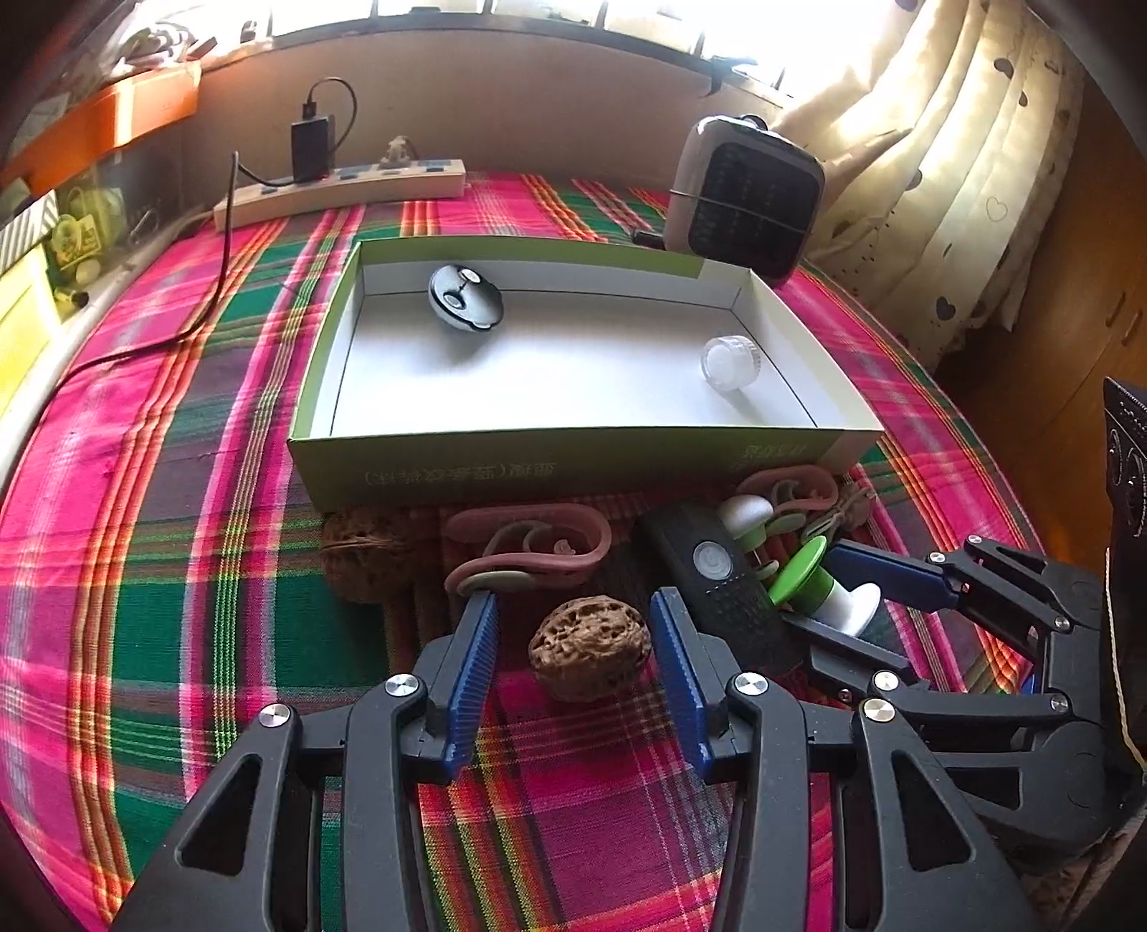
**Question:** How wide is the walnut, so I know how far to open the claw? Answer in inches.
**Answer:** 1.2 inches.

**Question:** which of the remote and the black disc does the camera see from farther away
**Answer:** The black disc.

**Question:** Can you measure the remote @ column 714, row 581 to the black disc @ column 464, row 297? Answer in inches.
**Answer:** 6.4 inches.

